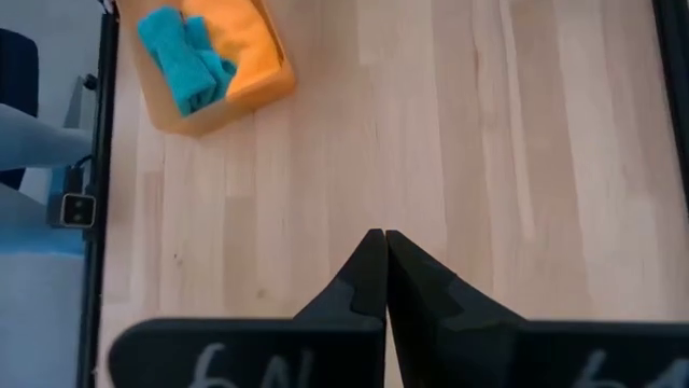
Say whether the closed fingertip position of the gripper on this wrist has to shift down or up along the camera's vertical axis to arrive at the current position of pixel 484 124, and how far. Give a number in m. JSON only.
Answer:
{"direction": "up", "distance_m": 0.102}

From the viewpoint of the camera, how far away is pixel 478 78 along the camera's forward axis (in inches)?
16.72

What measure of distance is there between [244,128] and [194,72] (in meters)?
0.090

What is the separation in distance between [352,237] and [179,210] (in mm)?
240

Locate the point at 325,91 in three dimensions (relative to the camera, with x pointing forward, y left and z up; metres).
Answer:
(0.458, 0.025, 0.136)

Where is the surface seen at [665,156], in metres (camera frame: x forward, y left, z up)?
(0.376, -0.348, 0.041)

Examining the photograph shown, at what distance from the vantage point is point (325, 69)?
0.462 metres

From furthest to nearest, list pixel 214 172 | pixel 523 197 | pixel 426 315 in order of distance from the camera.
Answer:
pixel 214 172, pixel 523 197, pixel 426 315

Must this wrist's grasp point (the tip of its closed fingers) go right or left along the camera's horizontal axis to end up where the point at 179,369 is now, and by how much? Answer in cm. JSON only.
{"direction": "left", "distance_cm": 2.9}

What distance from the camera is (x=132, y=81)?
0.514 metres

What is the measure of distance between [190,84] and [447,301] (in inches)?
17.63

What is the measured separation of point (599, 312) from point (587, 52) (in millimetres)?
294

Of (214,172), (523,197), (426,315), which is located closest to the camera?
(426,315)

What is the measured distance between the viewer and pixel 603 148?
0.388 m

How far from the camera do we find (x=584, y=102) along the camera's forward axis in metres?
0.399

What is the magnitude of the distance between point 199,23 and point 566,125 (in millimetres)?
468

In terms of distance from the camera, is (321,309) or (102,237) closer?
(321,309)

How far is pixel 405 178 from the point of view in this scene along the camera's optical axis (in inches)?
16.67

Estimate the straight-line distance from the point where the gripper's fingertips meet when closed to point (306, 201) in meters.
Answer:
0.338

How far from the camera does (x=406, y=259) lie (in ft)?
0.286

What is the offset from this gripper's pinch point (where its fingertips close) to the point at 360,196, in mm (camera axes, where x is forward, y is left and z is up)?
(321, -8, 16)

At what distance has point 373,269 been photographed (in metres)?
0.083

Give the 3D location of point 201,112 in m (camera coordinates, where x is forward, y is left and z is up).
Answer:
(0.414, 0.170, 0.098)

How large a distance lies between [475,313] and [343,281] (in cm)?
2.7

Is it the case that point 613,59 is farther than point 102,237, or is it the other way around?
point 102,237

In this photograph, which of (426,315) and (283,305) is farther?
(283,305)

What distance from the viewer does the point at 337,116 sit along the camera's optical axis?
45.0 centimetres
